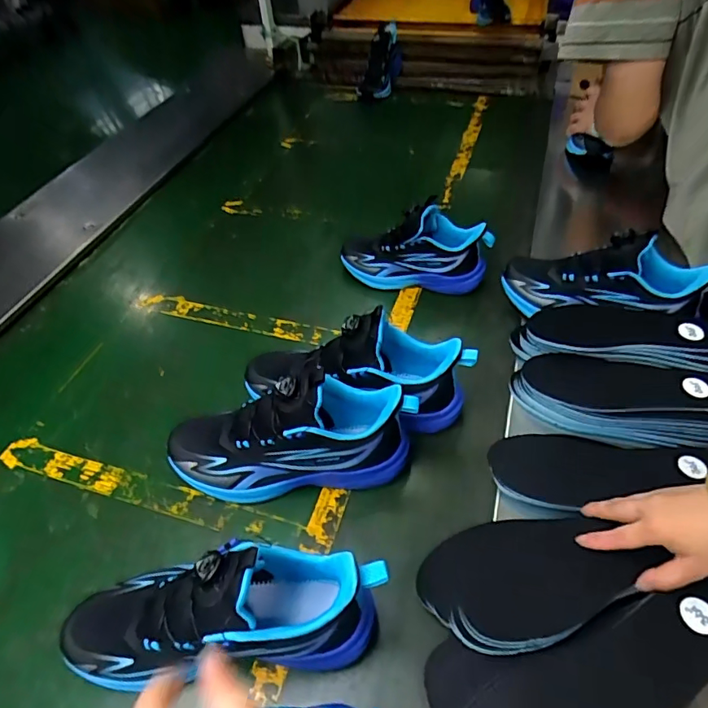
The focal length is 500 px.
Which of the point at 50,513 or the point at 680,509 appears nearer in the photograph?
the point at 680,509

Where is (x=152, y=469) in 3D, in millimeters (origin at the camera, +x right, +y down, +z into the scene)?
(-251, 144, 620)

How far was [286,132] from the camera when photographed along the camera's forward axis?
50.90 inches

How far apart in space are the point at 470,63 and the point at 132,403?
1.28 m

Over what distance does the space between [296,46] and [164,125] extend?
1.403 feet

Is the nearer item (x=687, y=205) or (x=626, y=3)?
(x=626, y=3)

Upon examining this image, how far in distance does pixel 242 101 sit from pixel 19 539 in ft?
3.58

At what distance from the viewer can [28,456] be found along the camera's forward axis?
2.092ft

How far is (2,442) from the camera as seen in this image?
0.66 m

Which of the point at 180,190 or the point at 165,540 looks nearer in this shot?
the point at 165,540

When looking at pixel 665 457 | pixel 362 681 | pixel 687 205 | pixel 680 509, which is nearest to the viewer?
pixel 680 509

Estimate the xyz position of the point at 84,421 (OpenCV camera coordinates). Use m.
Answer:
(-0.366, 0.092, 0.674)

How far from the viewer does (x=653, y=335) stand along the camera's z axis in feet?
2.10

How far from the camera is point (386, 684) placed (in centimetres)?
45.5

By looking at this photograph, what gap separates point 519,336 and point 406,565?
324mm

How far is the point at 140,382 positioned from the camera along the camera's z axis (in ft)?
2.36

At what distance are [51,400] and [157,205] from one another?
502 mm

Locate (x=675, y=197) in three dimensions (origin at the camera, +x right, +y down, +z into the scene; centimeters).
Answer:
(48.7, -23.8, 75.4)

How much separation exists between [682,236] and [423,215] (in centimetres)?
41.5

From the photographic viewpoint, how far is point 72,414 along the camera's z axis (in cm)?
68.2

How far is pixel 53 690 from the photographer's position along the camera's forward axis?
466 mm

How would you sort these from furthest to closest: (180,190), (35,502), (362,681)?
(180,190) > (35,502) > (362,681)

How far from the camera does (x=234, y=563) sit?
1.294 feet
